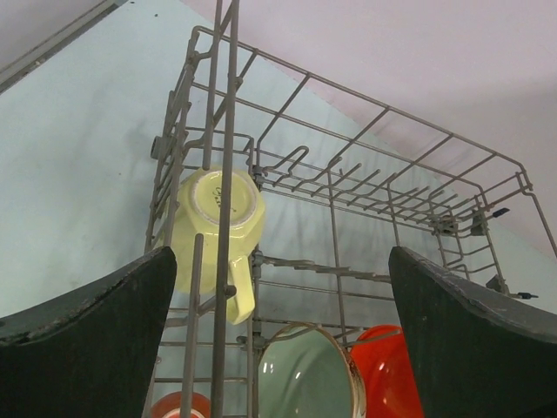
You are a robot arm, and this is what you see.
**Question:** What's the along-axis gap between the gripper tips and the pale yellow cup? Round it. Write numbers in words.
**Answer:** eight centimetres

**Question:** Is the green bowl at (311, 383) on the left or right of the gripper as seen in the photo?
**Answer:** right

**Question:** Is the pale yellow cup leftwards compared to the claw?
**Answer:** yes

